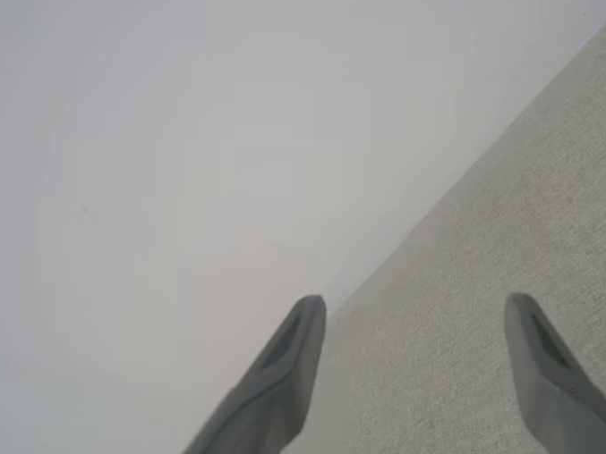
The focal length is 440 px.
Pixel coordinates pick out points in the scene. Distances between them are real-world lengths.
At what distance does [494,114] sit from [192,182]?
0.413 m

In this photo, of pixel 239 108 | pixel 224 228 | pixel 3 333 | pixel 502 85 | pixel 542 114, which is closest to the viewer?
pixel 542 114

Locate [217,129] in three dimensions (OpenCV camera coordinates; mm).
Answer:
(-105, -124, 602)

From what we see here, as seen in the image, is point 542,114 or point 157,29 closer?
point 542,114

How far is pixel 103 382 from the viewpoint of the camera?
38.31 inches

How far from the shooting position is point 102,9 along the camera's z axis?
1.804 feet

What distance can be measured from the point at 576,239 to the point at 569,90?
142 mm

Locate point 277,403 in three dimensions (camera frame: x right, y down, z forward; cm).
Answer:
(-0.4, 3.2, 8.4)

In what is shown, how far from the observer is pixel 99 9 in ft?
1.807

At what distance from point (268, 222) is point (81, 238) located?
0.293 meters

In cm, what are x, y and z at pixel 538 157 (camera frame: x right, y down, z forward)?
(15.8, -4.8, 27.6)

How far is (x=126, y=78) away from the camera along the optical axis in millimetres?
589

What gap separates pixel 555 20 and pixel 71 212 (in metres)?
0.698

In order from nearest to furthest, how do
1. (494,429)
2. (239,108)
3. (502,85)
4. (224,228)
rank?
(494,429), (502,85), (239,108), (224,228)

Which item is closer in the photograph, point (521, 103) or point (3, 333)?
point (521, 103)

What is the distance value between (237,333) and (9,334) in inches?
16.94

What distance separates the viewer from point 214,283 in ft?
2.496

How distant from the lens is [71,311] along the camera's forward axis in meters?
0.861

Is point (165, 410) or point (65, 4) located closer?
point (65, 4)

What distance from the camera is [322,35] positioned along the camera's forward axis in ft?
1.672

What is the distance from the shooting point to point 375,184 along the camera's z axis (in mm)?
601

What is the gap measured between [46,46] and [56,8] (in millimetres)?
51

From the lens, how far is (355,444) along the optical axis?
315 millimetres
